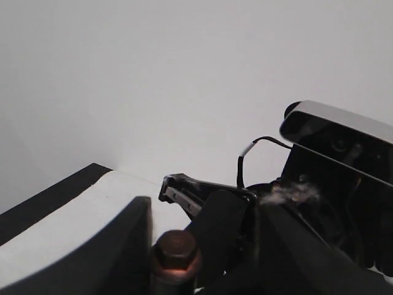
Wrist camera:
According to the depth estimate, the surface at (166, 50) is 25 inches from the camera.
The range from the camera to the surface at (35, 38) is 29 inches.
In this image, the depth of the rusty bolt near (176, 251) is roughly 4 inches.
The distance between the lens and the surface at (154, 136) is 29 inches.
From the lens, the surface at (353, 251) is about 7 inches away.
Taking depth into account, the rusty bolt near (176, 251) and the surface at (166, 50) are 23 inches apart.
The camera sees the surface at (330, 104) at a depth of 21 inches.
